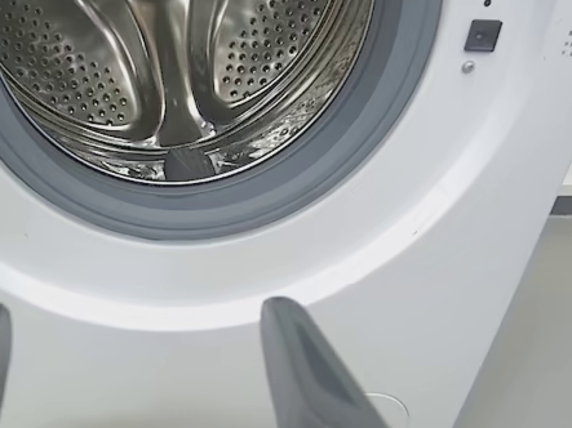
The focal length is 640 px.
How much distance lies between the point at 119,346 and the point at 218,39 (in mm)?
462

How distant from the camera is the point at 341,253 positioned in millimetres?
553

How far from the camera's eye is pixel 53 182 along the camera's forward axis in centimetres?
46.5

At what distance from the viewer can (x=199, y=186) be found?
522mm

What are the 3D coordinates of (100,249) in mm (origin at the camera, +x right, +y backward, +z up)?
(-150, -498, -28)

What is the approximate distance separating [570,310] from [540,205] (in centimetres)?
59.0

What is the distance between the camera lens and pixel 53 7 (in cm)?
74.2

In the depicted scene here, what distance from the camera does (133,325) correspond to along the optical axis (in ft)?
1.712

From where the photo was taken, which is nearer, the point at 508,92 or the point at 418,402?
the point at 508,92

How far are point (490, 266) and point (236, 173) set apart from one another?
9.09 inches

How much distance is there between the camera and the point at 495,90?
1.684 feet

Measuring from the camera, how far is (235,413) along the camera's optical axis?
60.1 centimetres

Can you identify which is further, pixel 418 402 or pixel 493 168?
pixel 418 402

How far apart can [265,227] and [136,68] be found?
37.9cm

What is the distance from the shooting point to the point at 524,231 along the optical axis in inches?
22.25

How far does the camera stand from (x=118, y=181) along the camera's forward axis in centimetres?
49.7

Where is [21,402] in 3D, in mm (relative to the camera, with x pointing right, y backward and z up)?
(-239, -534, -172)

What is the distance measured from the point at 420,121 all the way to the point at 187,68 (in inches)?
16.23

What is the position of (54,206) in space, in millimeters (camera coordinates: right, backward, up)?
(-179, -476, 7)

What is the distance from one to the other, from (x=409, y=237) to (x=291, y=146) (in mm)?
122
